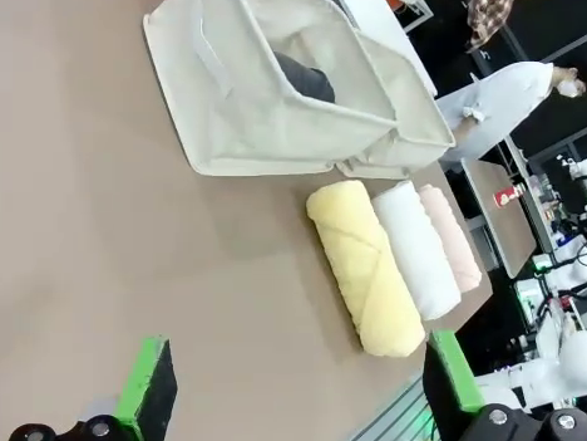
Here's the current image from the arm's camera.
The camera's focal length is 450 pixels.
The depth at point (207, 230) is 44 centimetres.
Along the camera's viewing axis, point (33, 348) is 26 centimetres out.
Seen from the camera, point (53, 136) lies at a depth of 34 centimetres.
